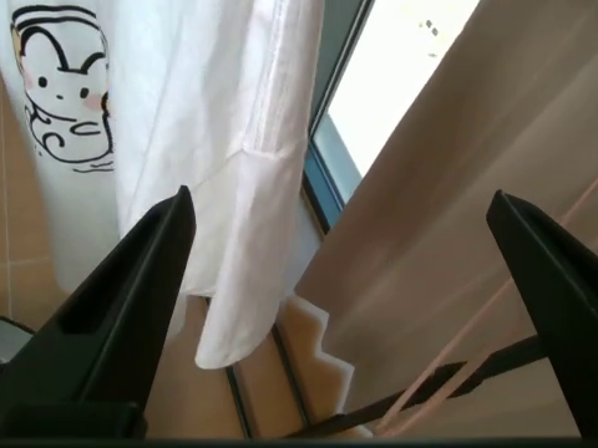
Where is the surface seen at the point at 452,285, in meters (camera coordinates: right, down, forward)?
(0.282, 0.112, 0.728)

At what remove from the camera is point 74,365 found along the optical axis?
8.2 cm

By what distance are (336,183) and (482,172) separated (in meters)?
1.00

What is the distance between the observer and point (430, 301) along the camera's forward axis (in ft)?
2.61

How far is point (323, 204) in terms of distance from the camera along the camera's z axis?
4.894 feet

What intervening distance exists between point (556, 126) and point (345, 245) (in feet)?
1.91

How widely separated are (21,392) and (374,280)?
83.9cm

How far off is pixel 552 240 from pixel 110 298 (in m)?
0.12

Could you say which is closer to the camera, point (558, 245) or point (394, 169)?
point (558, 245)

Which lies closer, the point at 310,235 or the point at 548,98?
the point at 548,98

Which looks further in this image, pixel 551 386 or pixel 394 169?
pixel 394 169

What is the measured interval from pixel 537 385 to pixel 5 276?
3.966 feet

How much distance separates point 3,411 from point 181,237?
71 millimetres

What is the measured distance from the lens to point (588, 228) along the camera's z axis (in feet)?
1.50

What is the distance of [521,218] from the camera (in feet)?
0.39

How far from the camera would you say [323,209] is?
1480 mm

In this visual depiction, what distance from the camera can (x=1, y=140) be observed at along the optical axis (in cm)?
126.9

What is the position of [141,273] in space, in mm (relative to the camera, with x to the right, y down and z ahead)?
(-42, 13, 110)

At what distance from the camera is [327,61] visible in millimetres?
1300

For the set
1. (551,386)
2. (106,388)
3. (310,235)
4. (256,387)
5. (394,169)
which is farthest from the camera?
(310,235)

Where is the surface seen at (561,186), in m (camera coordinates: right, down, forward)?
(0.322, -0.047, 0.481)

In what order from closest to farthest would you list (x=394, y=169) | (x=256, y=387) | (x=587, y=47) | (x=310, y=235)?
(x=587, y=47), (x=394, y=169), (x=256, y=387), (x=310, y=235)

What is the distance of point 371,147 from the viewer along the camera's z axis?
1324mm
